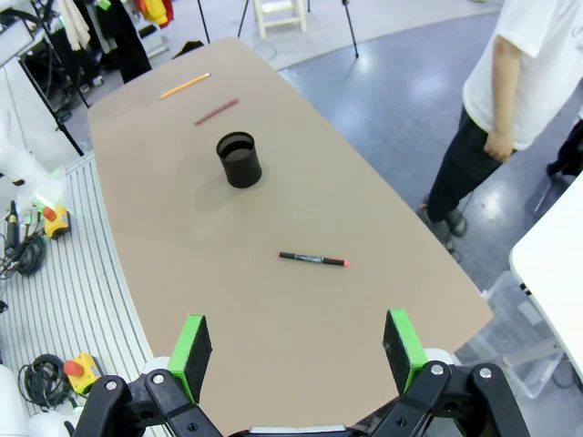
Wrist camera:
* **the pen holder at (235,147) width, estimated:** 7 cm
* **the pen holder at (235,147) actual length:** 12 cm
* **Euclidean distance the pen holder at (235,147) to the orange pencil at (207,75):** 43 cm
